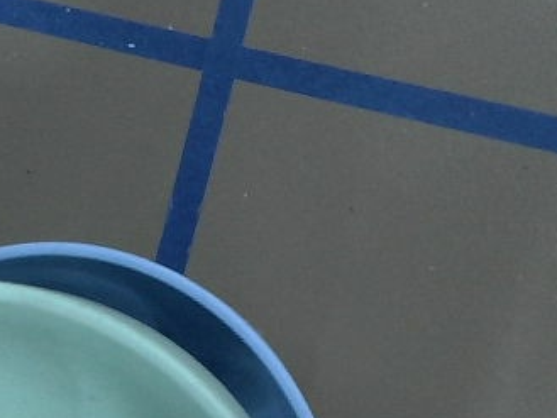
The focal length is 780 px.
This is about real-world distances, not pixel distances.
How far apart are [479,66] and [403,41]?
0.074 feet

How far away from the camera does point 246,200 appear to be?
0.232 meters

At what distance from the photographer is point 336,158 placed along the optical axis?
22.8cm

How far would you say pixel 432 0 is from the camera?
0.225m

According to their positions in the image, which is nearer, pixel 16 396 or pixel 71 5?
pixel 16 396

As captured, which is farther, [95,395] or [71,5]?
[71,5]

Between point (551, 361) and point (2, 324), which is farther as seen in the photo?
point (551, 361)

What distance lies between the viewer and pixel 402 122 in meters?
0.226

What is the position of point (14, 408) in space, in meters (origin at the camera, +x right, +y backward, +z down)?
(-0.063, -0.186, 0.048)

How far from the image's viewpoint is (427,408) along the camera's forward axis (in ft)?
0.742

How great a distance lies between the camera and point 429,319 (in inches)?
8.89

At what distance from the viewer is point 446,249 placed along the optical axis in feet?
0.738

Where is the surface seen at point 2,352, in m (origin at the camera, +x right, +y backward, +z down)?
(-0.064, -0.179, 0.033)

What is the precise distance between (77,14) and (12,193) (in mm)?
59

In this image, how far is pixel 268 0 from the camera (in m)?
0.231

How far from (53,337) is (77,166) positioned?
75 mm

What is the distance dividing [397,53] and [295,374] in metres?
0.098

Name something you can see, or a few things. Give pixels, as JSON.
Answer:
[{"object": "blue bowl", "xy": [263, 385]}]
